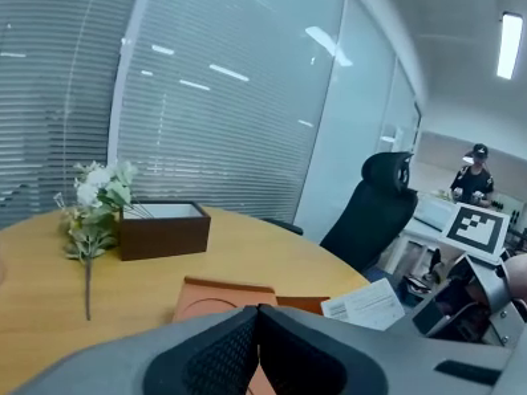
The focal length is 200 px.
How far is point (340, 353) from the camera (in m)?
0.06
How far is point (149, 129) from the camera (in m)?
0.68
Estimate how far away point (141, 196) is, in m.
0.75
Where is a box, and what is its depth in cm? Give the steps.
Pixel: (178, 228)
Edge pixels: (121, 233), (211, 223)
Size in the image = sqrt((211 - 121)**2 + (233 - 223)**2) = 91 px
True size ~ 19.7 cm
Depth = focal length * true size / size in the image = 200 * 19.7 / 91 = 43.3 cm
